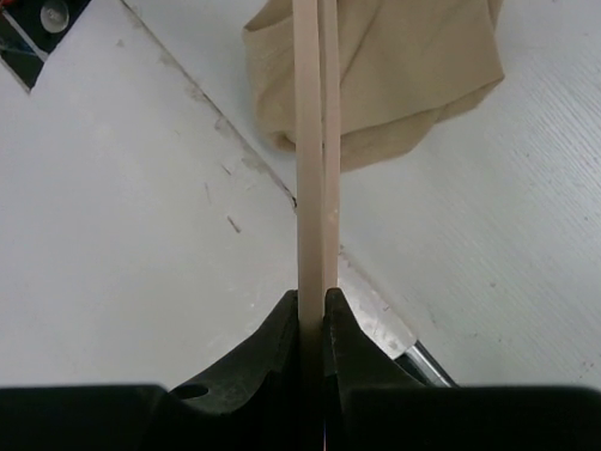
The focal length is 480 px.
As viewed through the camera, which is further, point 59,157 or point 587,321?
point 59,157

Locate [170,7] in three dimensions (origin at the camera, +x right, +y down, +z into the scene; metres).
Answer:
(-0.110, -0.186, 0.415)

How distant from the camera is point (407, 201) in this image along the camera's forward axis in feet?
1.208

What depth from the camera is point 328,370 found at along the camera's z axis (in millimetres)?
84

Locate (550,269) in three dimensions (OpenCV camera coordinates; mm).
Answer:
(187, 33, 341)

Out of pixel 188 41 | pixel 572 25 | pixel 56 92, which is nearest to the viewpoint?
pixel 572 25

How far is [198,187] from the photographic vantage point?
42.0 cm

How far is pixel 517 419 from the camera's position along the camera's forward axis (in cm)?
3.1

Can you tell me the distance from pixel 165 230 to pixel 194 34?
0.561 ft

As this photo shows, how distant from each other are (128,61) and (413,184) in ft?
0.894

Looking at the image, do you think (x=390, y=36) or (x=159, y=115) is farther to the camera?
(x=159, y=115)

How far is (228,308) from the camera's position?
422 mm

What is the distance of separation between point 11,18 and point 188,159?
222 mm

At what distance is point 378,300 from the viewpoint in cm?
38.1

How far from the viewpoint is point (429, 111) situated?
13.59 inches

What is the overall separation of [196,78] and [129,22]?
0.082 metres

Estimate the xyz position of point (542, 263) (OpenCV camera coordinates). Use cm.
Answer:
(18.2, 2.9, 34.2)

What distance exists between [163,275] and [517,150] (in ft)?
1.043

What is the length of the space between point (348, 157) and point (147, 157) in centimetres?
18.4

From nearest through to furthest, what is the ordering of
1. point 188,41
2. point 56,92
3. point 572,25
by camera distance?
point 572,25 → point 188,41 → point 56,92

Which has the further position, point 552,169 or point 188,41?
point 188,41

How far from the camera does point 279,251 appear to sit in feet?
1.322

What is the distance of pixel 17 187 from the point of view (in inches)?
18.85
